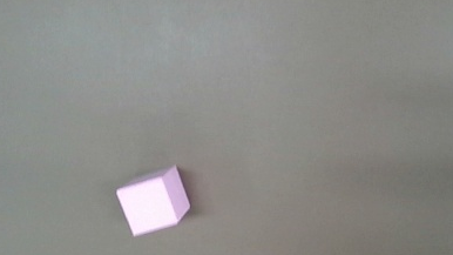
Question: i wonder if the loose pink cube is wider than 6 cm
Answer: Yes.

